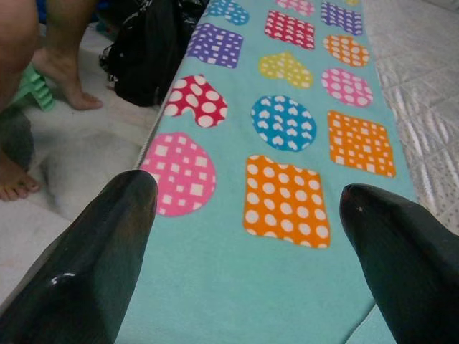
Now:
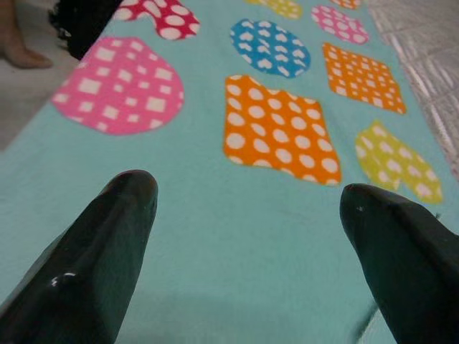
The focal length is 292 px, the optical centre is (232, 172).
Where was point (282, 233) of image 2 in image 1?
[282, 289]
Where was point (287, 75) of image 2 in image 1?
[296, 149]
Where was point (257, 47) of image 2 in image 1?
[272, 125]
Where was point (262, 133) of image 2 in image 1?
[272, 207]
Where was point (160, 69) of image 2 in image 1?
[198, 158]
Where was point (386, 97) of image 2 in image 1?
[379, 161]
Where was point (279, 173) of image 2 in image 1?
[282, 242]
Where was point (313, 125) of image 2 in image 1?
[313, 196]
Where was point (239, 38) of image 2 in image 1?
[258, 116]
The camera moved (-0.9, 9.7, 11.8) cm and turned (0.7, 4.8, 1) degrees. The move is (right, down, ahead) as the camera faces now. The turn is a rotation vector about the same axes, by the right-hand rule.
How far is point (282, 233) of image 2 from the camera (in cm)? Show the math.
Match in image 1: (282, 289)
Lens distortion: small
Corrected for the turn = (282, 289) rotated by (-0.7, -4.8, -1) degrees = (259, 291)
Disparity in y = 291 - 233 = 58 px
Pixels from centre = 291 - 172 = 119 px
Depth = (focal length * move down - pixels from centre * move ahead) / disparity = (292 * 9.7 - 119 * 11.8) / 58 = (2832.4 - 1404.2) / 58 = 1428.2 / 58 = 24.6 cm
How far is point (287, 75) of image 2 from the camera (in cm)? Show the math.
Match in image 1: (296, 149)
Lens distortion: small
Corrected for the turn = (296, 149) rotated by (-0.7, -4.8, -1) degrees = (270, 152)
Disparity in y = 152 - 75 = 77 px
Pixels from centre = 152 - 172 = -20 px
Depth = (focal length * move down - pixels from centre * move ahead) / disparity = (292 * 9.7 - (-20) * 11.8) / 77 = (2832.4 - (-236)) / 77 = 3068.4 / 77 = 39.8 cm
